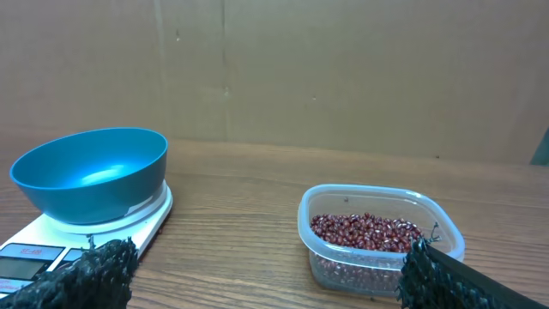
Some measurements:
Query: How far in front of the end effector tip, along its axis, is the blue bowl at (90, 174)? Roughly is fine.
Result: 28 centimeters
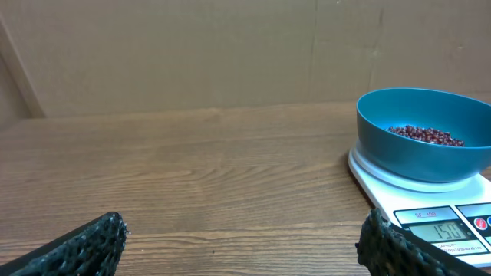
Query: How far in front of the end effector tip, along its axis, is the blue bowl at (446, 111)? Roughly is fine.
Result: 27 centimeters
